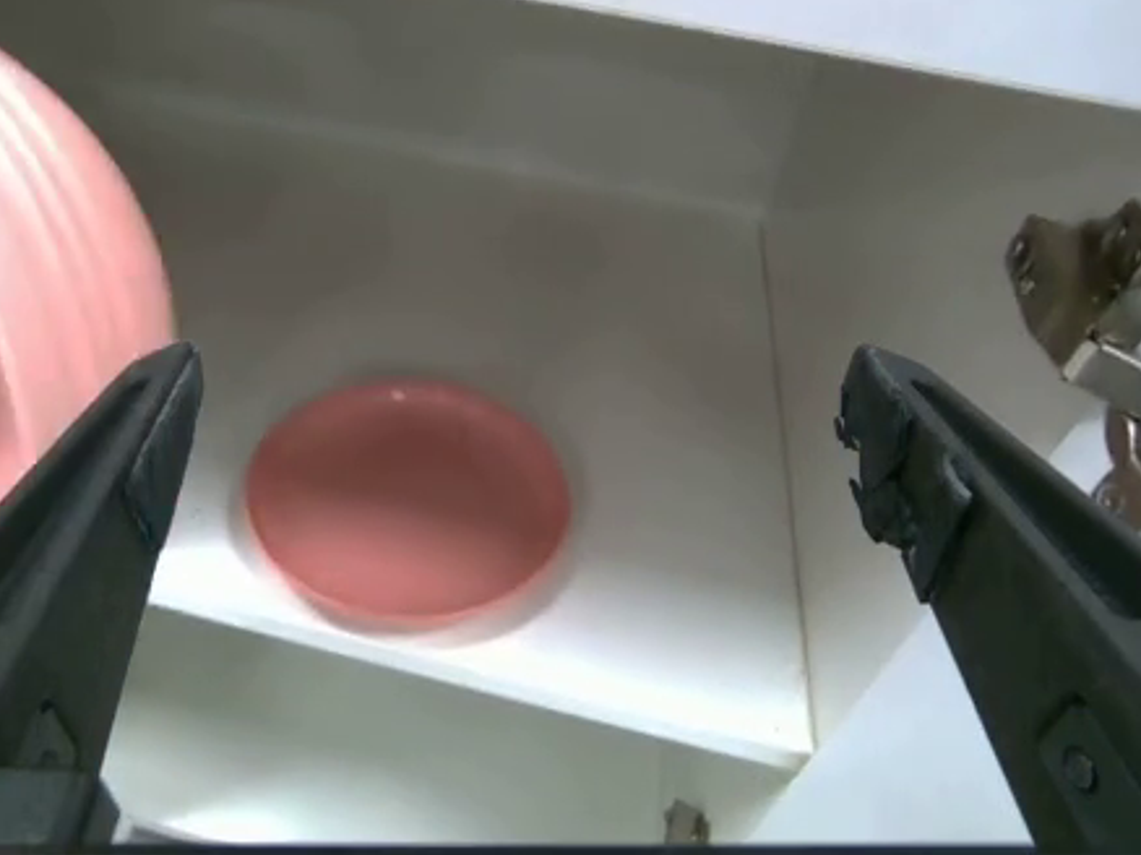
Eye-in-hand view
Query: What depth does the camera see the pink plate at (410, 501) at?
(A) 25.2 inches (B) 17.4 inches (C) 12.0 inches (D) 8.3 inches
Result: B
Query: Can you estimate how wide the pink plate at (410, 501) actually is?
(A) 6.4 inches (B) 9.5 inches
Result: A
